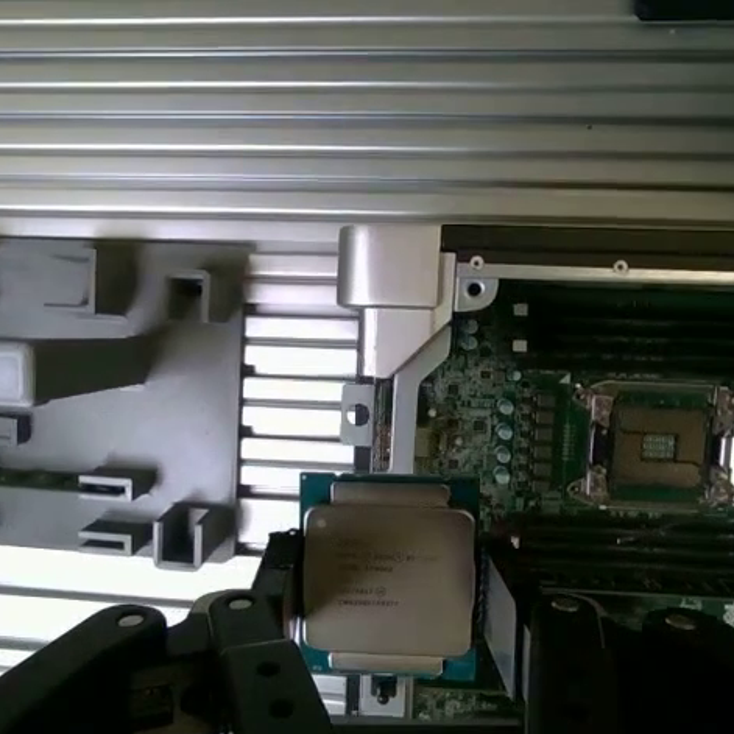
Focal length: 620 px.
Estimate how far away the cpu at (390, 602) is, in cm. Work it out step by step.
True size ≈ 4.4 cm
Opposite edges: (389, 674), (392, 475)
Apparent size = √((392 − 389)² + (674 − 475)²) = 199 px
Depth = focal length × true size ÷ apparent size = 620 × 4.4 ÷ 199 = 13.7 cm
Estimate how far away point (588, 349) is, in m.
0.360
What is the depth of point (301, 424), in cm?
39.4
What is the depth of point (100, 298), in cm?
36.1
